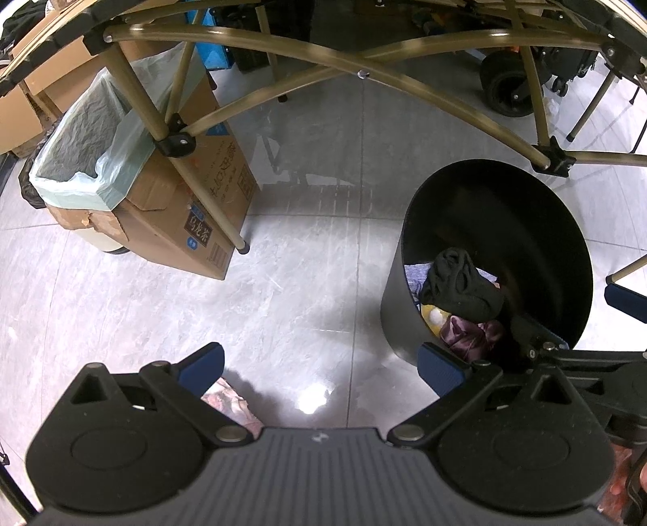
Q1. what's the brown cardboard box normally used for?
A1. It's normally used for packing, shipping or storing things.

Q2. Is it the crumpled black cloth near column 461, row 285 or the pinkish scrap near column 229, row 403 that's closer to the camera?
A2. The crumpled black cloth.

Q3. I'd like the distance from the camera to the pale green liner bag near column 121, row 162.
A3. 9.5 inches.

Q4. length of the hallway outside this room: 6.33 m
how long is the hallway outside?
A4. 6.33 m

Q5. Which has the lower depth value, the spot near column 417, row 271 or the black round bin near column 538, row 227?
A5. The black round bin.

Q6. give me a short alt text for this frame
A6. A wrist-camera view of a robot gripper above a grey tiled floor, with a round dark bin of crumpled cloth and a lined cardboard box nearby.

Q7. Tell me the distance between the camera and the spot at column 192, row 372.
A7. 4.1 inches.

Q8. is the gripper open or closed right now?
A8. It's open, with the two blue-tipped jaws spread apart.

